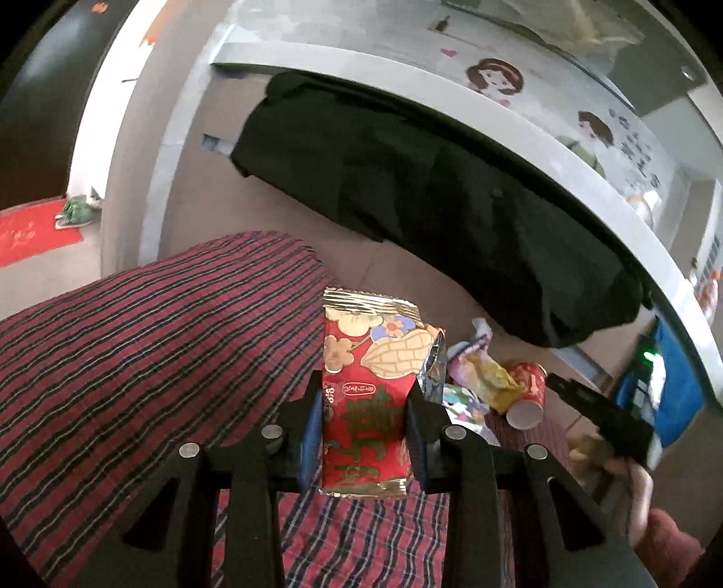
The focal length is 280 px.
- the spot at (x=274, y=164) observed depth: 33.8 centimeters.
- distance from camera to the red plaid cover located at (x=136, y=344): 15.7 centimeters.
- estimated depth of the spot at (x=286, y=421): 8.1 centimeters.
- depth at the spot at (x=299, y=350): 25.1 centimeters.
- deeper object, the spot at (x=260, y=227) vs the spot at (x=283, y=250): The spot at (x=260, y=227).
- the spot at (x=493, y=259) camera depth: 29.6 centimeters.
- the spot at (x=321, y=315) z distance from camera: 31.6 centimeters.
